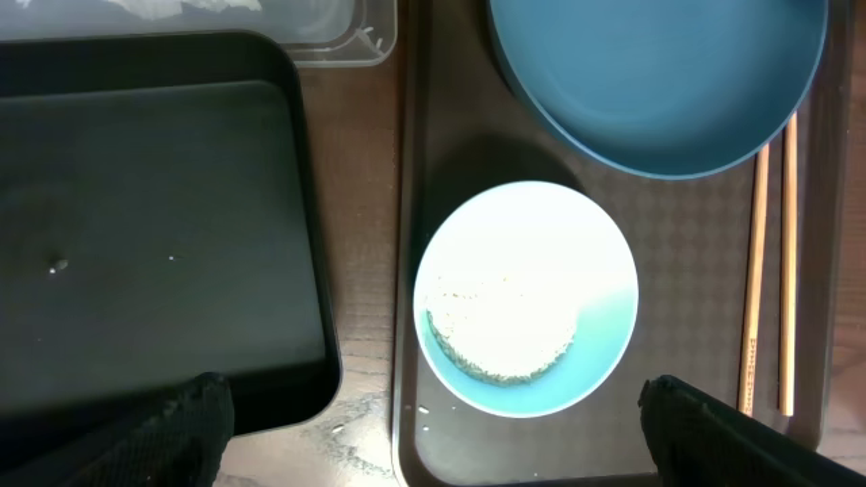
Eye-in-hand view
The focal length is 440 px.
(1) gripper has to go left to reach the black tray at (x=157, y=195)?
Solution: Yes.
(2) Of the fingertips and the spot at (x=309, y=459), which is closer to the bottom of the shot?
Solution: The spot at (x=309, y=459).
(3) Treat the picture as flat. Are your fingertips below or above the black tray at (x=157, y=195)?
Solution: Below.
